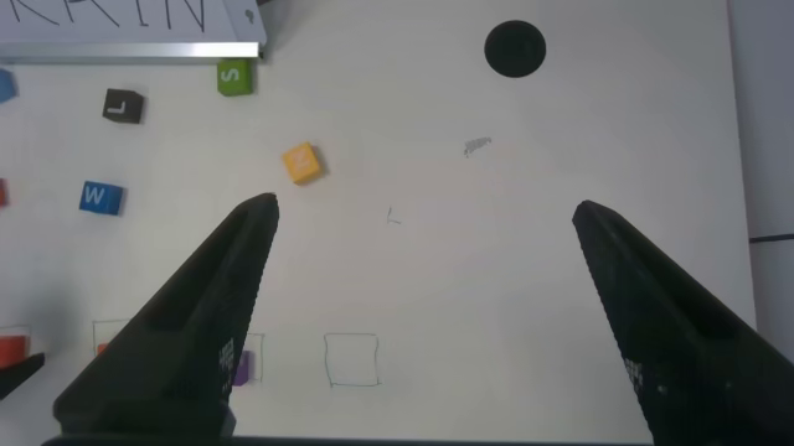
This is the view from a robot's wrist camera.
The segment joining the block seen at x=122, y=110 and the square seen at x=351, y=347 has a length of 12.8 inches.
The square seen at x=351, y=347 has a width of 1.9 inches.
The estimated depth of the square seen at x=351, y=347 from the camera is 14.8 inches.
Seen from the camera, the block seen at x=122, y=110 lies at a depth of 15.5 inches.
